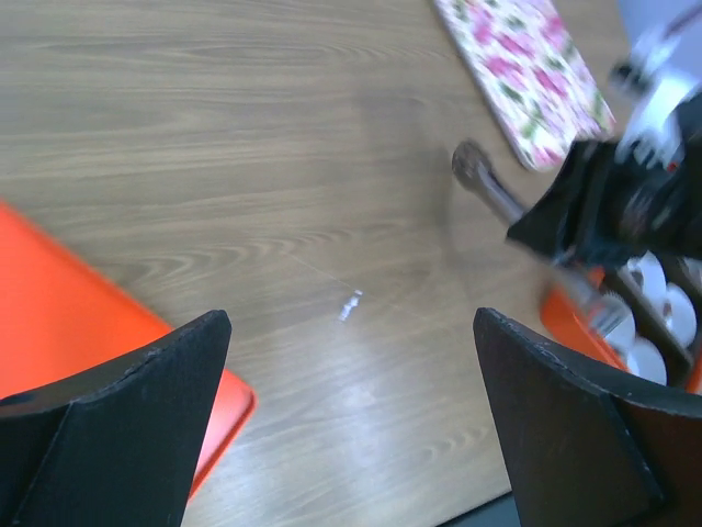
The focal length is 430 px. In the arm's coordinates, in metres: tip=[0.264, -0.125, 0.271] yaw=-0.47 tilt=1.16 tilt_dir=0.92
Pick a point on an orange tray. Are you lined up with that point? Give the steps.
Orange tray: pixel (67, 321)
Where the gripper would land, going straight down: (245, 353)
Gap right in the picture ≈ -0.140 m
Gap up in the picture ≈ 0.023 m
Picture right, in the arm's axes = (cos(yaw), sin(yaw)) = (cos(-0.47), sin(-0.47)) = (0.892, -0.453)
Picture up, in the arm's axes = (-sin(yaw), cos(yaw)) = (0.453, 0.892)
Move = gap right · picture right + gap up · picture up = -0.140 · (0.892, -0.453) + 0.023 · (0.453, 0.892) = (-0.114, 0.084) m
New position = tip + move = (0.264, -0.125) + (-0.114, 0.084) = (0.150, -0.041) m
Length of the move = √((-0.114)² + 0.084²) = 0.142 m
Lined up (within 0.02 m)? 0.142 ≥ 0.02, so no
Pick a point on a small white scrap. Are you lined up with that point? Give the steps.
Small white scrap: pixel (352, 302)
Where the gripper would land, going straight down: (245, 353)
Gap right in the picture ≈ 0.103 m
Gap up in the picture ≈ 0.053 m
Picture right, in the arm's axes = (cos(yaw), sin(yaw)) = (cos(-0.47), sin(-0.47)) = (0.892, -0.453)
Picture up, in the arm's axes = (-sin(yaw), cos(yaw)) = (0.453, 0.892)
Move = gap right · picture right + gap up · picture up = 0.103 · (0.892, -0.453) + 0.053 · (0.453, 0.892) = (0.116, 0.001) m
New position = tip + move = (0.264, -0.125) + (0.116, 0.001) = (0.380, -0.124) m
Length of the move = √(0.116² + 0.001²) = 0.116 m
Lined up (within 0.02 m)? 0.116 ≥ 0.02, so no
